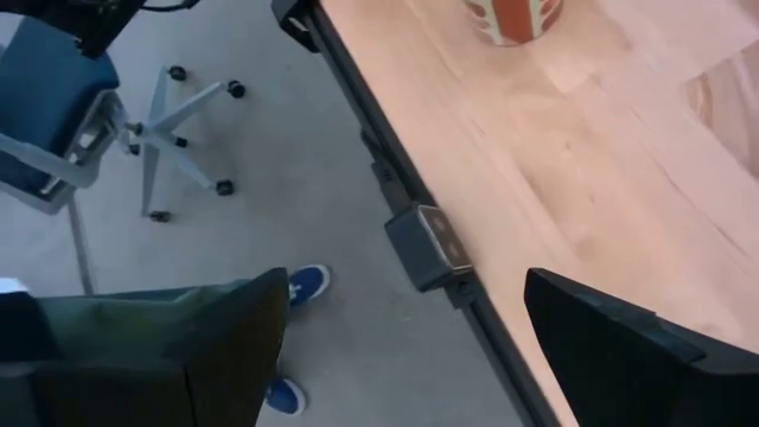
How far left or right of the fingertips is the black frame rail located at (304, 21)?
Left: 2.9 in
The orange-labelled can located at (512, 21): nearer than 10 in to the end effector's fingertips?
Yes
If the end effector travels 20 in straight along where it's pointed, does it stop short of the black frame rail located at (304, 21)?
No
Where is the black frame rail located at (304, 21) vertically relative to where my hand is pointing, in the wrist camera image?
Up: 3.8 in
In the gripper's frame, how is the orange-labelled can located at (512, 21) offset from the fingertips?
Right: 2.8 in / up: 3.3 in / forward: 6.3 in
